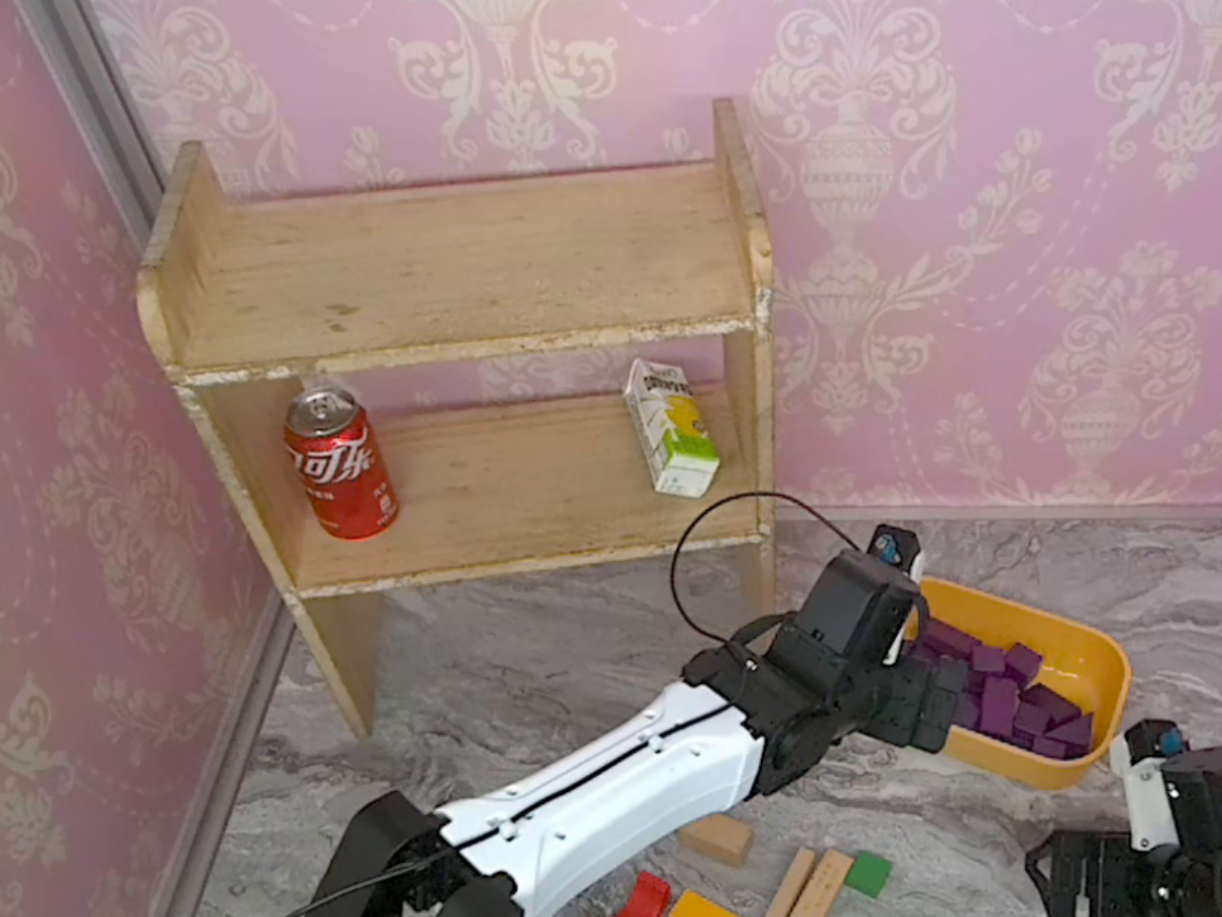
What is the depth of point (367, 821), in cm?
49.7
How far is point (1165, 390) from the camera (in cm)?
113.9
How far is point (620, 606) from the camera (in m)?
1.154
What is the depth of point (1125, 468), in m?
1.220
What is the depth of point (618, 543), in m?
0.916
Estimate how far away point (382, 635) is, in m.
1.138
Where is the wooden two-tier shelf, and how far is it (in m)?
(433, 384), 1.133 m
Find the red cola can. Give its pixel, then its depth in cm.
(332, 448), 83.9 cm
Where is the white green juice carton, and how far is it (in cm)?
(680, 456), 90.5 cm
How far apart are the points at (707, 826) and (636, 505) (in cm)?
28.0
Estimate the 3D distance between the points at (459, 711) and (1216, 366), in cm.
81.7
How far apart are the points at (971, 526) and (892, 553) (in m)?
0.477
